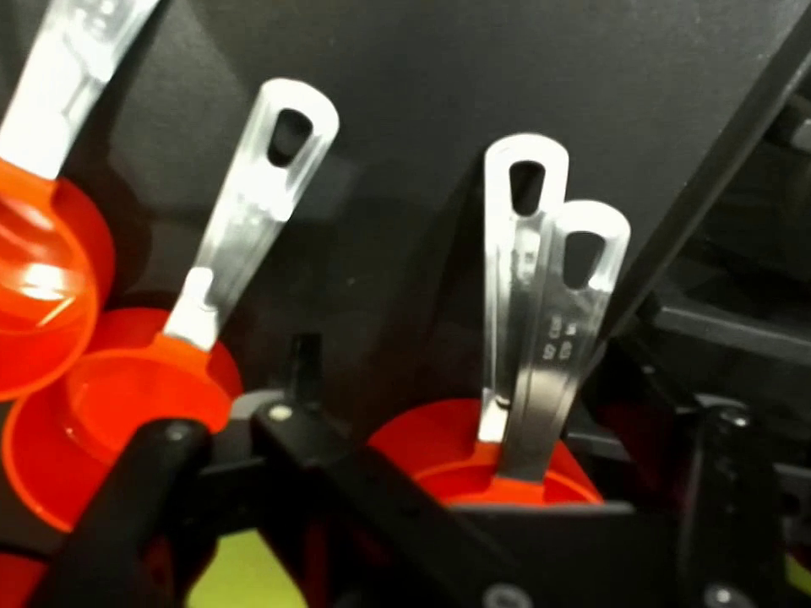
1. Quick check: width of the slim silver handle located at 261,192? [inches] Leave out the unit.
0.7
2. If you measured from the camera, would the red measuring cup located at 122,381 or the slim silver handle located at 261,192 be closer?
slim silver handle
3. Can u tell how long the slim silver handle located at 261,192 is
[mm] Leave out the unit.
71
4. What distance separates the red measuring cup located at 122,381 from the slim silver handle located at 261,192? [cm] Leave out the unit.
8.3
